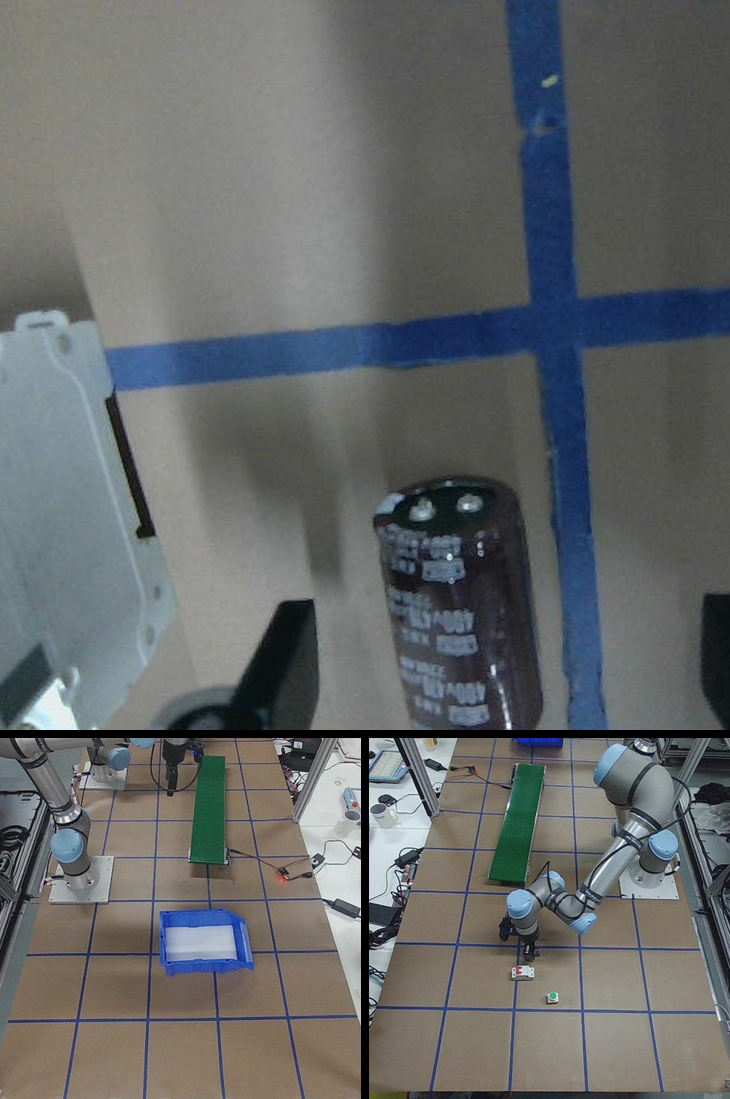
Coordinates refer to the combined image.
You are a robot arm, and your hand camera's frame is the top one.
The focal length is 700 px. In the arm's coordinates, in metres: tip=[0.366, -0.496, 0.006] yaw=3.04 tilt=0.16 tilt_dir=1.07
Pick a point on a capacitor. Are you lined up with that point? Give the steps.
Capacitor: at (460, 610)
Where the gripper would land: (504, 619)
Offset right in the image: about -0.009 m
Offset up in the image: about 0.016 m
Image right, in the arm's axes = (cos(yaw), sin(yaw)) = (cos(3.04), sin(3.04)) = (-0.995, 0.101)
Image up, in the arm's axes = (-sin(yaw), cos(yaw)) = (-0.101, -0.995)
Move = offset right * image right + offset up * image up = -0.009 * (-0.995, 0.101) + 0.016 * (-0.101, -0.995) = (0.007, -0.017) m
Goal = tip + move = (0.366, -0.496) + (0.007, -0.017) = (0.373, -0.513) m
Distance to move = sqrt(0.007^2 + (-0.017)^2) = 0.018 m
Lined up (within 0.02 m)? 0.018 < 0.02, so yes
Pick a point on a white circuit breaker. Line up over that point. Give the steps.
White circuit breaker: at (43, 519)
Where the gripper would land: (504, 619)
Offset right in the image: about -0.085 m
Offset up in the image: about 0.038 m
Image right, in the arm's axes = (cos(yaw), sin(yaw)) = (cos(3.04), sin(3.04)) = (-0.995, 0.101)
Image up, in the arm's axes = (-sin(yaw), cos(yaw)) = (-0.101, -0.995)
Move = offset right * image right + offset up * image up = -0.085 * (-0.995, 0.101) + 0.038 * (-0.101, -0.995) = (0.081, -0.046) m
Goal = tip + move = (0.366, -0.496) + (0.081, -0.046) = (0.447, -0.542) m
Distance to move = sqrt(0.081^2 + (-0.046)^2) = 0.093 m
Lined up before the move (within 0.02 m)? 0.093 >= 0.02, so no
